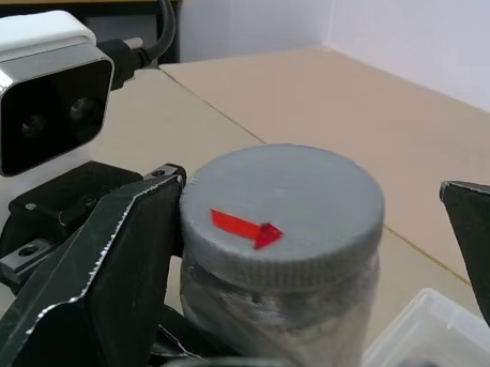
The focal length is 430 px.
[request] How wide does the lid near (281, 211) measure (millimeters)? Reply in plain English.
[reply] The lid near (281, 211) measures 45mm across.
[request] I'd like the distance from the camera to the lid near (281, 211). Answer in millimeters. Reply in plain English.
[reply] Seen from the camera, the lid near (281, 211) lies at a depth of 96mm.
